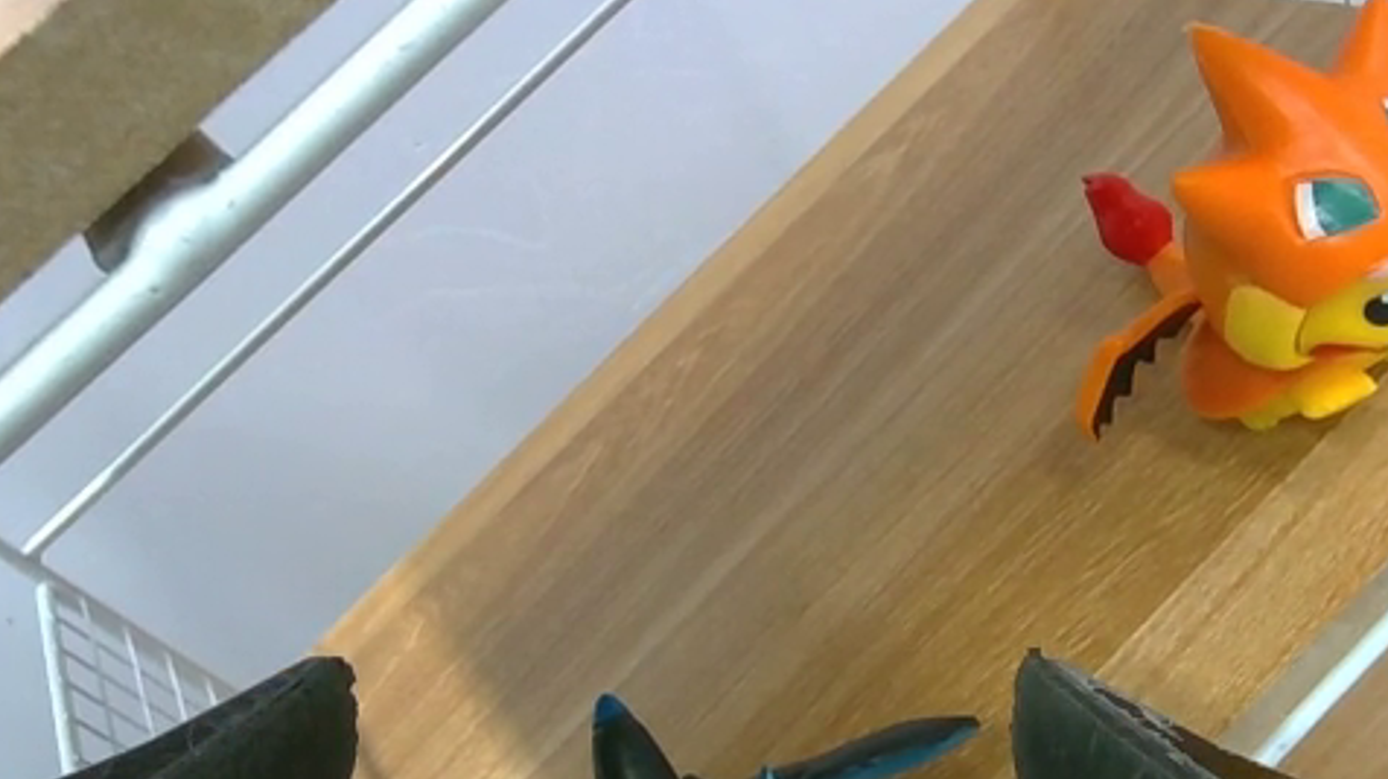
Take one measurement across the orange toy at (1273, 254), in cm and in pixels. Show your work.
True size ≈ 6.5 cm
Endpoints: (1238, 36), (1300, 419)
Apparent size = sqrt((1300 - 1238)^2 + (419 - 36)^2) = 388 px
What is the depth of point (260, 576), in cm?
52.0
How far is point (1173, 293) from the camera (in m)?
0.213
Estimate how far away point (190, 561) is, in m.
0.501
